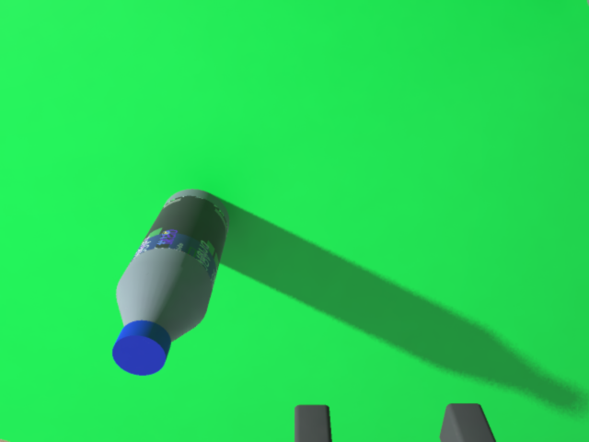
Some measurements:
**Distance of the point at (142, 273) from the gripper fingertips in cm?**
21.1 cm

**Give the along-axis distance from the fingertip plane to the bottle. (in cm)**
15.6 cm

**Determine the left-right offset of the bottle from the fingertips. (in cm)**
left 10.0 cm

